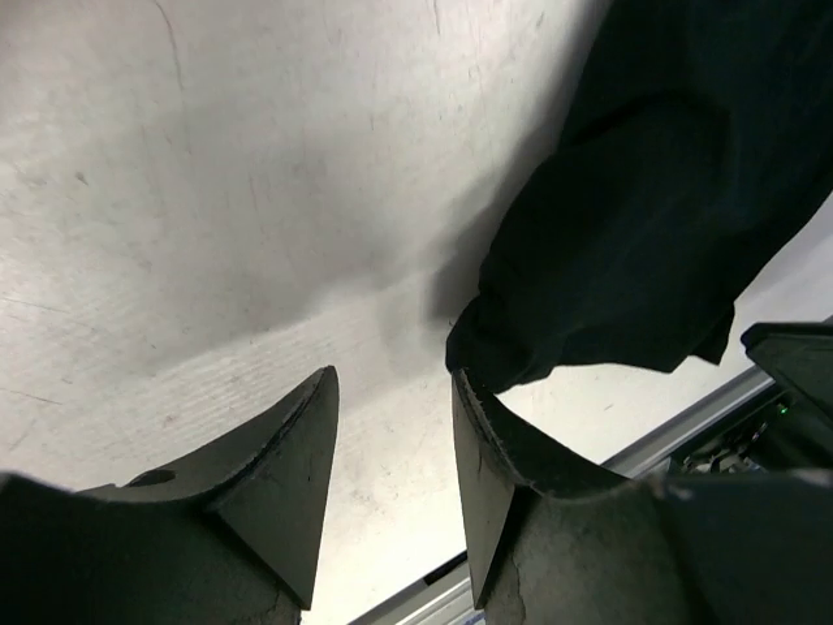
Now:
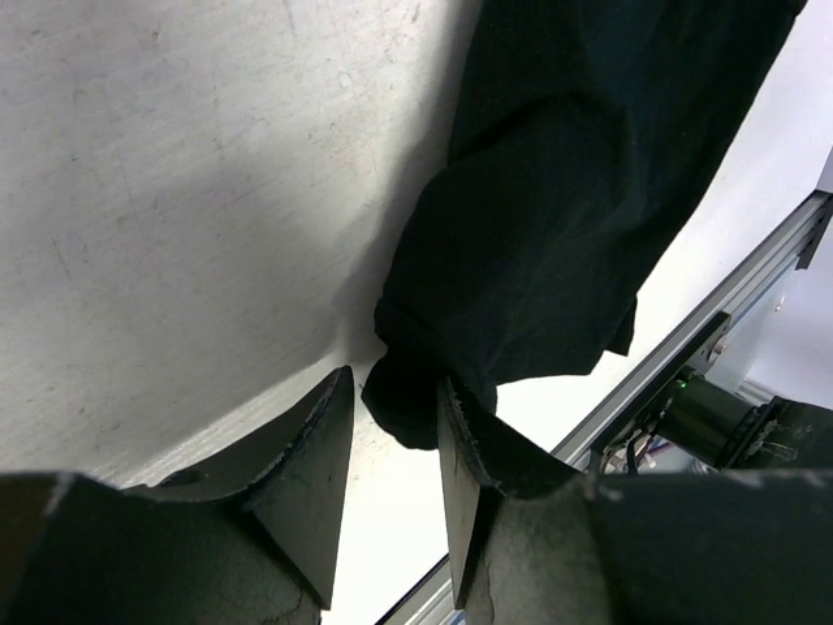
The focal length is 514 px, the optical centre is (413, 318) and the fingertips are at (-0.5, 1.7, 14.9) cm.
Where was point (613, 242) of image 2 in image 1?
[712, 242]
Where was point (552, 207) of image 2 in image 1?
[647, 196]
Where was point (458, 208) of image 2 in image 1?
[560, 188]
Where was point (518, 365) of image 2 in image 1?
[598, 348]
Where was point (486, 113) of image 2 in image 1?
[596, 107]
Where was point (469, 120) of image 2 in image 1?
[581, 112]
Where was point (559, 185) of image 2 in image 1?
[656, 176]
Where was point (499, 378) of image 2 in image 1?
[578, 358]
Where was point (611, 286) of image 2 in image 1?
[706, 287]
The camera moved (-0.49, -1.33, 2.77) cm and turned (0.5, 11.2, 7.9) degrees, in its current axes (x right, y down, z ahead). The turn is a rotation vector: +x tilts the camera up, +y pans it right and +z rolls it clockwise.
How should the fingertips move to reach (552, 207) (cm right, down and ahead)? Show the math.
Match in image 1: (647, 196)
Lens distortion: small
Corrected for the turn = (647, 196) rotated by (-0.5, -11.2, -7.9) degrees = (517, 186)
Shift in x = 517 - 552 = -35 px
Pixels from centre = 517 - 413 = 104 px
Depth = (focal length * move right - pixels from centre * move ahead) / shift = (514 * (-0.49) - 104 * 2.77) / (-35) = (-251.86 - 288.08) / (-35) = -539.94 / (-35) = 15.4 cm
Right of the camera = (x - centre x) * depth / focal length = (552 - 413) * 15.4 / 514 = 4.2 cm
Down from the camera = (y - centre y) * depth / focal length = (207 - 318) * 15.4 / 514 = -3.3 cm
From the fingertips = (right, down, depth) - fingertips = (4.2, -3.3, 15.4) - (-0.5, 1.7, 14.9) = (4.7, -5.0, 0.5) cm
Between the fingers? no
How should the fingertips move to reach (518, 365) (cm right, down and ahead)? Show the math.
Match in image 1: (598, 348)
Lens distortion: small
Corrected for the turn = (598, 348) rotated by (-0.5, -11.2, -7.9) degrees = (494, 333)
Shift in y = 333 - 365 = -32 px
Pixels from centre = 333 - 318 = 15 px
Depth = (focal length * move down - pixels from centre * move ahead) / shift = (514 * (-1.33) - 15 * 2.77) / (-32) = (-683.62 - 41.55) / (-32) = -725.17 / (-32) = 22.7 cm
Right of the camera = (x - centre x) * depth / focal length = (518 - 413) * 22.7 / 514 = 4.6 cm
Down from the camera = (y - centre y) * depth / focal length = (365 - 318) * 22.7 / 514 = 2.1 cm
From the fingertips = (right, down, depth) - fingertips = (4.6, 2.1, 22.7) - (-0.5, 1.7, 14.9) = (5.1, 0.4, 7.8) cm
Between the fingers? no
